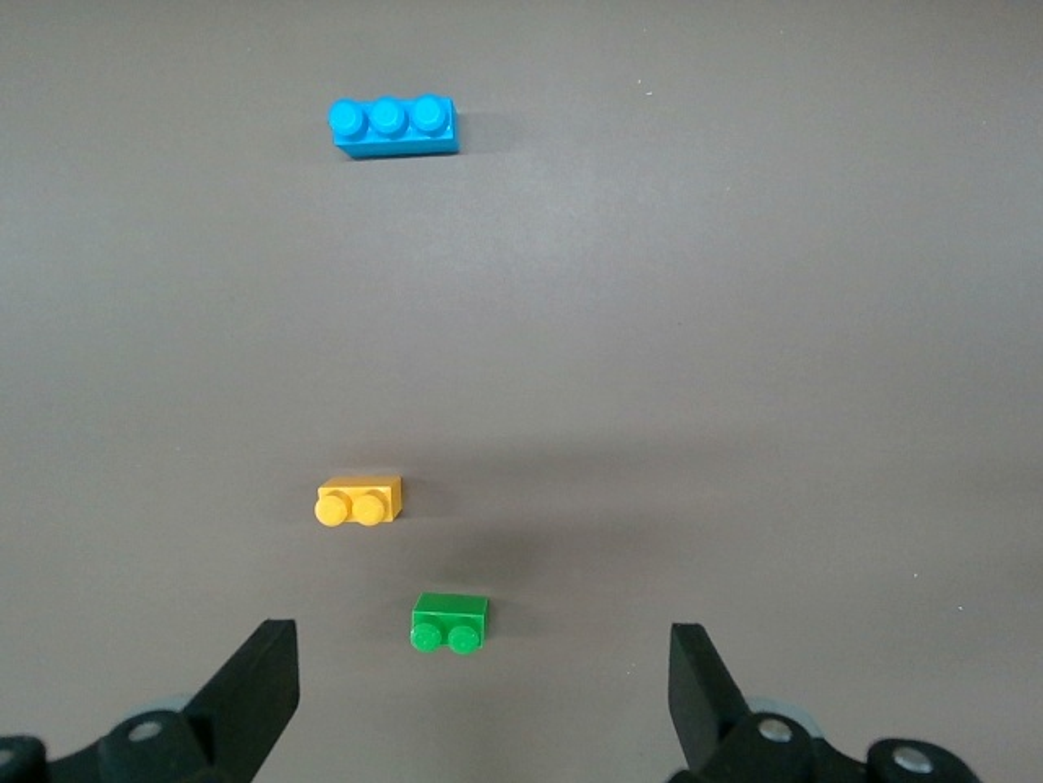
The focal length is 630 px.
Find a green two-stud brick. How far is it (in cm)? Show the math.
Pixel: (448, 620)
Endpoints: (410, 620), (487, 626)
Size in pixels = √((487 - 410)² + (626 - 620)²) = 77 px
Physical size ≈ 6.6 cm
Distance = focal length · physical size / size in pixels = 630 · 6.6 / 77 = 54.0 cm
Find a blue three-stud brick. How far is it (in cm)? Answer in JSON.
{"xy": [393, 124], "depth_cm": 47.8}
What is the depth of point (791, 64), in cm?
51.4
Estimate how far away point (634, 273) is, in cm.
53.9
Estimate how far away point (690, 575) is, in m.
0.57
